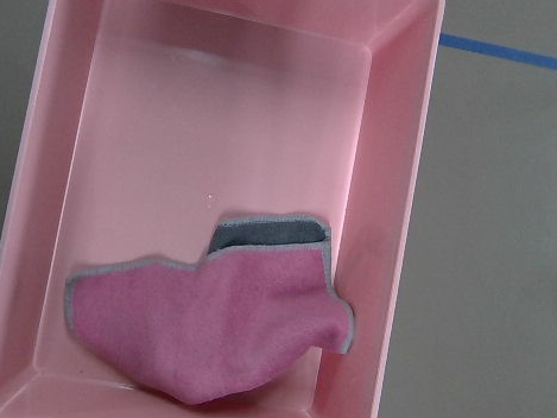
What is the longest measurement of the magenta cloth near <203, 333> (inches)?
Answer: 7.8 in, roughly.
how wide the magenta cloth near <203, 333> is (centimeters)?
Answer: That'd be about 9.9 cm.
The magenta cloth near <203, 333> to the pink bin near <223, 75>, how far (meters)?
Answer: Around 0.204 m.
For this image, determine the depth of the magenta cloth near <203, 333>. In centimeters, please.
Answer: I'd estimate 40.2 cm.
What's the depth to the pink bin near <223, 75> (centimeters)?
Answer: That's 44.4 cm.
